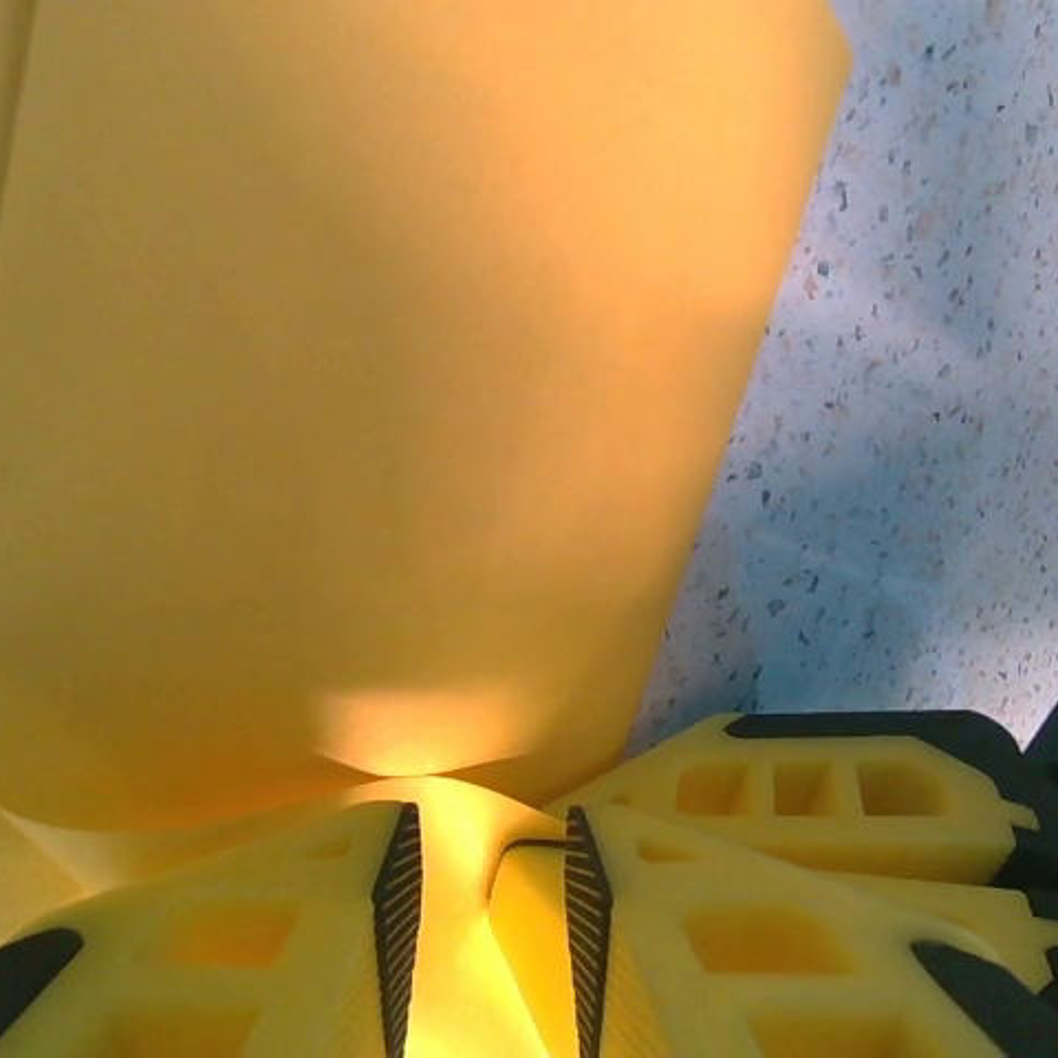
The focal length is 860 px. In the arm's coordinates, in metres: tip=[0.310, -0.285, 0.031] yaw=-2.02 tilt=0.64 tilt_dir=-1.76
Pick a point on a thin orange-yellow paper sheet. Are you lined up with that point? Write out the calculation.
Thin orange-yellow paper sheet: at (333, 325)
Where the gripper would land, going straight down: (401, 757)
Error right in the image: about -0.006 m
Error up in the image: about 0.054 m
Image right, in the arm's axes = (cos(yaw), sin(yaw)) = (cos(-2.02), sin(-2.02)) = (-0.434, -0.901)
Image up, in the arm's axes = (-sin(yaw), cos(yaw)) = (0.901, -0.434)
Move = error right * image right + error up * image up = -0.006 * (-0.434, -0.901) + 0.054 * (0.901, -0.434) = (0.051, -0.018) m
Target = tip + move = (0.310, -0.285) + (0.051, -0.018) = (0.361, -0.303) m
Distance to move = sqrt(0.051^2 + (-0.018)^2) = 0.054 m
Lined up (within 0.02 m)? 0.054 >= 0.02, so no
